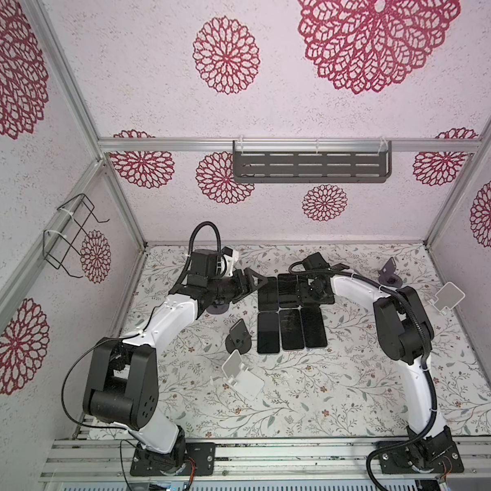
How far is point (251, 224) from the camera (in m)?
1.199
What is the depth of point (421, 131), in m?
0.937
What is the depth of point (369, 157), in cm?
99.8
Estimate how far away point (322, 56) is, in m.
0.783
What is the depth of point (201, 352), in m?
0.941
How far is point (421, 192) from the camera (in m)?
1.117
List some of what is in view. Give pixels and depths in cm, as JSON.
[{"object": "phone on purple stand", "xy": [267, 298], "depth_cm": 108.0}, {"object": "phone on dark stand", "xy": [268, 321], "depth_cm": 100.1}, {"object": "white phone stand", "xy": [250, 384], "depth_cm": 87.4}, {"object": "dark grey round stand", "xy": [239, 338], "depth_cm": 91.0}]
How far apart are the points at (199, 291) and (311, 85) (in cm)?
63.7
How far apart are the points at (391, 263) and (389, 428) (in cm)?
51.5
